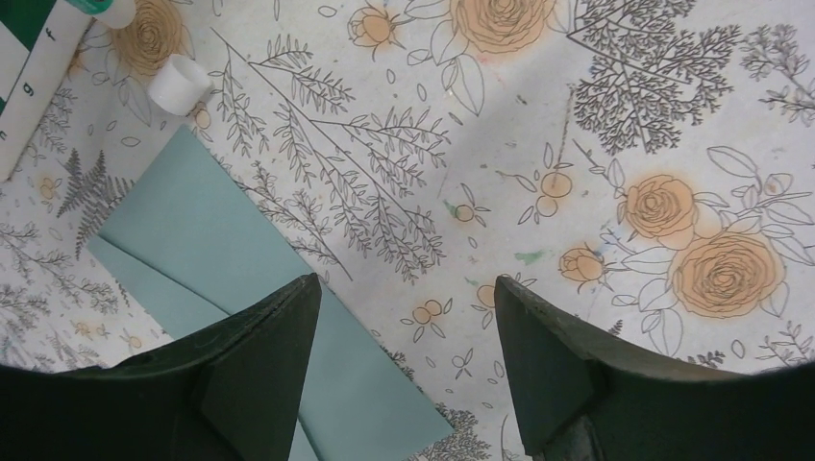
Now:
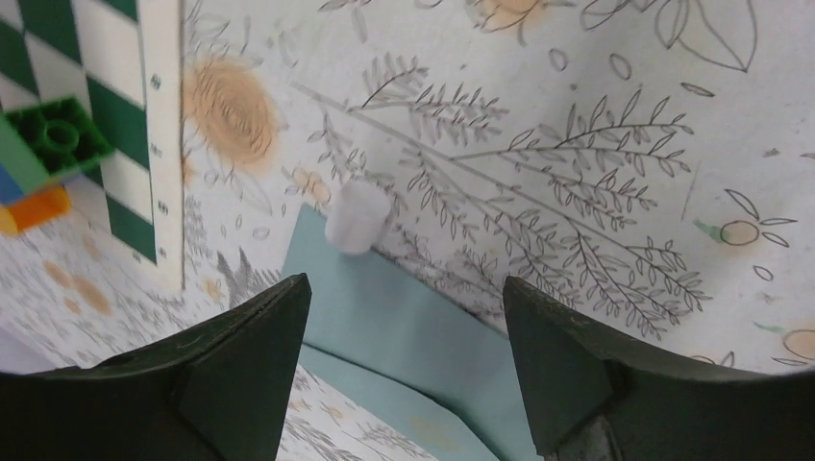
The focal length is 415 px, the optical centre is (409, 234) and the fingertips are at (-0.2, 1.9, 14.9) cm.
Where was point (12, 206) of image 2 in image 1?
out of view
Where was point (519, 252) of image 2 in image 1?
[338, 201]
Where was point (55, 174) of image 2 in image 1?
out of view
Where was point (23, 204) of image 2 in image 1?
out of view
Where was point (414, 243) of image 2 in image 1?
[265, 179]
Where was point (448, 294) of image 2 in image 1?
[279, 227]
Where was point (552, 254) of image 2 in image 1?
[359, 207]
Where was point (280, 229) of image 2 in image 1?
[151, 142]
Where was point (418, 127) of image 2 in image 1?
[295, 91]
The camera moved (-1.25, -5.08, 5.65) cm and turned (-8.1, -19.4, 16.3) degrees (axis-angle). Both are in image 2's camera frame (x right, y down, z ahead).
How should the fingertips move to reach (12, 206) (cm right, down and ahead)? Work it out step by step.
In image 1: out of view, so can't triangulate
Estimated depth ≈ 23.4 cm
Right of the camera ≈ -22.7 cm
Down from the camera ≈ -1.7 cm
Offset = (right, down, depth) - fingertips = (-22.7, -1.7, 23.4) - (-0.2, 1.9, 14.9) = (-22.5, -3.6, 8.5) cm
Would the fingertips close on that exact spot? no
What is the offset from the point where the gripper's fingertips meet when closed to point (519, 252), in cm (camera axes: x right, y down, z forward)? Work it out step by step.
In image 1: (338, 201)
Lens distortion: small
With the camera's turn undone = (338, 201) rotated by (8.1, 19.4, -16.3) degrees = (463, 143)
Disparity in y = 143 - 252 = -109 px
Pixels from centre = 143 - 234 = -91 px
Depth = (focal length × move down - pixels from centre × move ahead) / disparity = (415 × (-5.08) - (-91) × 5.65) / (-109) = (-2108.2 - (-514.15)) / (-109) = -1594.05 / (-109) = 14.6 cm
Right of the camera = (x - centre x) × depth / focal length = (519 - 409) × 14.6 / 415 = 3.9 cm
Down from the camera = (y - centre y) × depth / focal length = (252 - 234) × 14.6 / 415 = 0.6 cm
Offset = (right, down, depth) - fingertips = (3.9, 0.6, 14.6) - (-0.2, 1.9, 14.9) = (4.1, -1.3, -0.3) cm
Would the fingertips close on that exact spot? maybe
